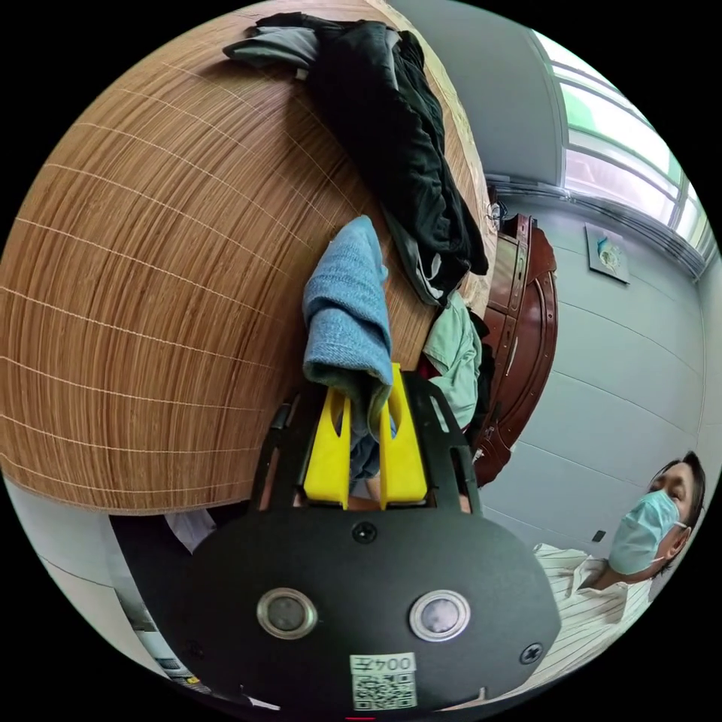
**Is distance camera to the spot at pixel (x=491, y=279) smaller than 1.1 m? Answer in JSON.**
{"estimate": false}

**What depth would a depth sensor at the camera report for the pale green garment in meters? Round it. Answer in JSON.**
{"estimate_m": 0.9}

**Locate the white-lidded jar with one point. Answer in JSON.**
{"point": null}

